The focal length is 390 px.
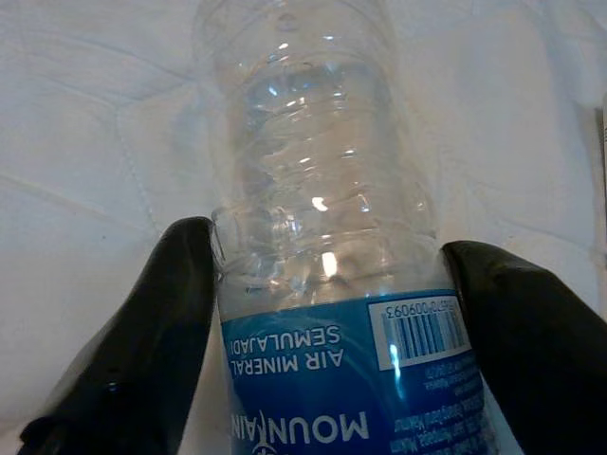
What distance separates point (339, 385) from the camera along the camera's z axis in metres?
0.065

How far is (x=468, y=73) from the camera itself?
14.4cm

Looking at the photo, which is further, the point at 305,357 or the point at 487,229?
the point at 487,229

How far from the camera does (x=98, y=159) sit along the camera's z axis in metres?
0.129

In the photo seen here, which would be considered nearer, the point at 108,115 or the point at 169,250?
the point at 169,250

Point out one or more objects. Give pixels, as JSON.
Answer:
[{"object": "clear plastic water bottle", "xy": [318, 238]}]

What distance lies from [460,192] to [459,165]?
10 millimetres

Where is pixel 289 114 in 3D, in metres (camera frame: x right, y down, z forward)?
(-0.004, -0.028, 0.099)

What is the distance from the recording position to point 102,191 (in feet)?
0.406

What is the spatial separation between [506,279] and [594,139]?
9.1cm

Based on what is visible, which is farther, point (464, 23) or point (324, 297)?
point (464, 23)

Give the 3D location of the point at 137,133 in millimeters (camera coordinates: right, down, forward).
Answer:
(-58, -31, 133)

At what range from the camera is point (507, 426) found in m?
0.075

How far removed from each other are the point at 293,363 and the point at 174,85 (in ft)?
0.371

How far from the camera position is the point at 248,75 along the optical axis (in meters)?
0.111

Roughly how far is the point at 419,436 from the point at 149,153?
113mm

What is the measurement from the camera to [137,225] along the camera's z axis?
11.7 centimetres

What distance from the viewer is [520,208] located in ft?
0.392
